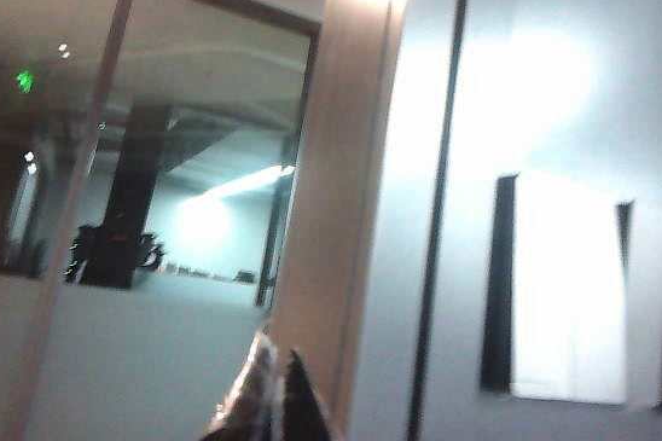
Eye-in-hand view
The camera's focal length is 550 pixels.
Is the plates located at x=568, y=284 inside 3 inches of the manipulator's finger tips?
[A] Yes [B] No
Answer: B
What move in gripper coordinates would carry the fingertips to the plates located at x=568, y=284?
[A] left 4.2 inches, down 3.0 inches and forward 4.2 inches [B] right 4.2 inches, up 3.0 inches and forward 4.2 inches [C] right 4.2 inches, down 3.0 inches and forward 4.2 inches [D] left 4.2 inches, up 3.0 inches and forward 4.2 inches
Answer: C
